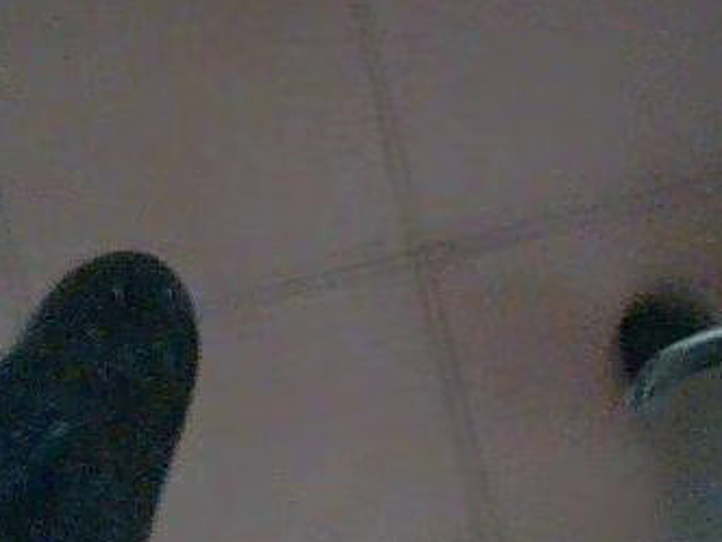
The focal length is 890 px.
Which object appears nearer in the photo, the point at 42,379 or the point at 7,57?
the point at 42,379

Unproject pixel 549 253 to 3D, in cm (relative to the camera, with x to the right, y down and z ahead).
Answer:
(13.7, -1.3, 62.8)

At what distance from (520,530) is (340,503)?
0.447 ft

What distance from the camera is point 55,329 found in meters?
0.082

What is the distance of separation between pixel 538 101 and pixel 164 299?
560mm

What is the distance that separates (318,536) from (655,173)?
0.366 m

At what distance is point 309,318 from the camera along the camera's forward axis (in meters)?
0.649

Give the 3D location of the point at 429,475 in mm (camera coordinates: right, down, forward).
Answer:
(52, 152, 649)

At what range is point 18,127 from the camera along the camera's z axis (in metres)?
0.657

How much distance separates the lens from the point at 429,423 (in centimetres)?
64.6

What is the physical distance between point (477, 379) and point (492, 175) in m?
0.150

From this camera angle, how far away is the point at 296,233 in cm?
64.5

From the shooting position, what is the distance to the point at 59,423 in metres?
0.069

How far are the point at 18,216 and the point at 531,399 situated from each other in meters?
0.402

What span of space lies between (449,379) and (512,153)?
0.562 ft

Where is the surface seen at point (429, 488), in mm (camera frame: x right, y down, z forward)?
(52, 162, 650)

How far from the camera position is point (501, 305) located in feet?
2.083

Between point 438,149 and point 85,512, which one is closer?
point 85,512

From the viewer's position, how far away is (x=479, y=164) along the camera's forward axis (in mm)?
629

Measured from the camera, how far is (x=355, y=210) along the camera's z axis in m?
0.639
